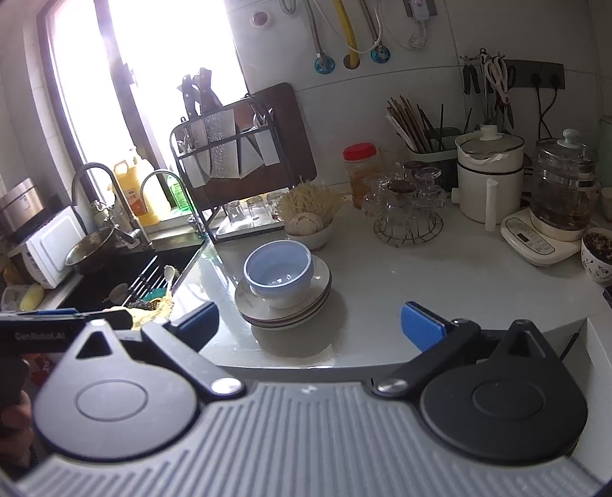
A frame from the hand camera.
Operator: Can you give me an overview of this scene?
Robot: This is a kitchen with a pale, glossy countertop holding stacked dishes, glassware and small appliances. A dark sink with curved faucets sits on the left beneath a bright window, and pipes run along the tiled wall. Two dark gripper fingers with blue tips reach in from the bottom of the view.
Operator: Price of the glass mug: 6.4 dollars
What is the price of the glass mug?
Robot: The glass mug costs 6.4 dollars.
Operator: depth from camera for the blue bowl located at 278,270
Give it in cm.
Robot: 52.6
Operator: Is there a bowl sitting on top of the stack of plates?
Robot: Yes, a bowl is sitting on top of the stacked plates.
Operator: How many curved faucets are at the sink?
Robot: There are two curved faucets at the sink.
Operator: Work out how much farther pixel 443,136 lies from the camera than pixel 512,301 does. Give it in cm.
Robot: 30.5
